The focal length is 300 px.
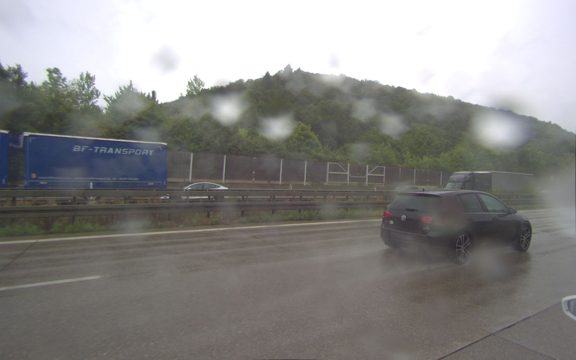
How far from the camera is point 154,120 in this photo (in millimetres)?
32962

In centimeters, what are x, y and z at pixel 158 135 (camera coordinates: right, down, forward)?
(-1517, -520, 3410)

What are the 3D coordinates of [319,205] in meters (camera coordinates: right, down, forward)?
(1.30, 0.95, 12.85)

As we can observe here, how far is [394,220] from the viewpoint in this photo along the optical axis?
193 inches

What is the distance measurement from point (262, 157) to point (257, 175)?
239 cm

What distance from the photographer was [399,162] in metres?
53.6

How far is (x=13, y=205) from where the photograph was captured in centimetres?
777

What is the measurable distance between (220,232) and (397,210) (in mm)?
7209

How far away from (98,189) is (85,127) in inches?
1116

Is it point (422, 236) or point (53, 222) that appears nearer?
point (422, 236)

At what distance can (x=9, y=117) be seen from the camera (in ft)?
92.2

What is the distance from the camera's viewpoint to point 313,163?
43509mm

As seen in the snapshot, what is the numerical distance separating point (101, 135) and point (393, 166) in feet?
142

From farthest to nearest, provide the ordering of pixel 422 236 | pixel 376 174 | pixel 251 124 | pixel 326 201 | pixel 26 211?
pixel 251 124, pixel 376 174, pixel 326 201, pixel 26 211, pixel 422 236

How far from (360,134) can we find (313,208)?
42.5m

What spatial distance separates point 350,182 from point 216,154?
21895 millimetres

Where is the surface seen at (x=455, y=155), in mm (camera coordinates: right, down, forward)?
(34747, -5406, 62009)

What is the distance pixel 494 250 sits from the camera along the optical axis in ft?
20.7

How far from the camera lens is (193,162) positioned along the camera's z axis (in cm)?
3476

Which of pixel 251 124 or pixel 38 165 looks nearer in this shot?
pixel 38 165

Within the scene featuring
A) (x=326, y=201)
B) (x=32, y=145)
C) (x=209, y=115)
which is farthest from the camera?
(x=209, y=115)

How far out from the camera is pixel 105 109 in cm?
3370
